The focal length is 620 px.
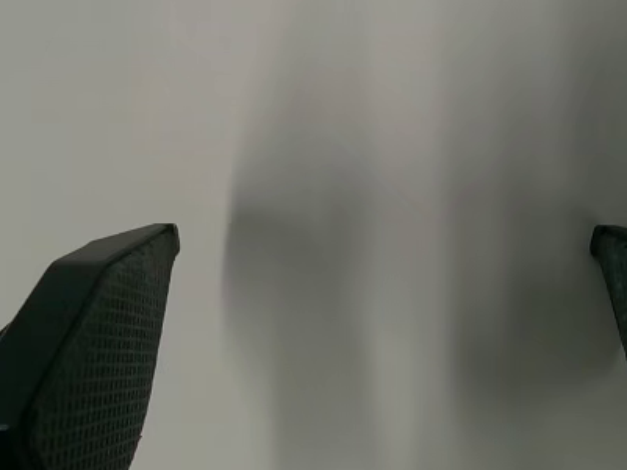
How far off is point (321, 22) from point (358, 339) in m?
0.058

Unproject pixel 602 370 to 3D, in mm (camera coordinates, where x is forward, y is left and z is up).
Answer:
(98, -46, -22)

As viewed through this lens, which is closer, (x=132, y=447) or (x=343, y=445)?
(x=132, y=447)

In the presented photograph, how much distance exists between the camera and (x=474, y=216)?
0.105 m

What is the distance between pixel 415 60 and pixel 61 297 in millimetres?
70

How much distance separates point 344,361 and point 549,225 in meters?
0.042

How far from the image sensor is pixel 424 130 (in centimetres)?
10.7

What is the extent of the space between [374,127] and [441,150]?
1.3cm

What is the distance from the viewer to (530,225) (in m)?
0.102

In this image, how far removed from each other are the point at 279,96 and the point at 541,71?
0.153 ft

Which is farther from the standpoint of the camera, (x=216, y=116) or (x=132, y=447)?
(x=216, y=116)

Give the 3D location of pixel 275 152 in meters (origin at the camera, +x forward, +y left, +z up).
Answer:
(0.115, 0.007, 0.016)

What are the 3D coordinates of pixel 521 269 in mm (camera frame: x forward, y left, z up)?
(103, -35, -6)

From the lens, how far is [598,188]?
0.100m

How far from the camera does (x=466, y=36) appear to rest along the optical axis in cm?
10.5

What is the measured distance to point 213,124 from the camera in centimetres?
11.9

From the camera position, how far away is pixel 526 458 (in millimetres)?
100

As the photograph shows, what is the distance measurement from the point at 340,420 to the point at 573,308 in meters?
0.044

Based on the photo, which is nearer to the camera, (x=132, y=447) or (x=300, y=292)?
(x=132, y=447)

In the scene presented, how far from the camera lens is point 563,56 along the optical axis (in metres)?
0.100

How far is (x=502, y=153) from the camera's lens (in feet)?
0.340
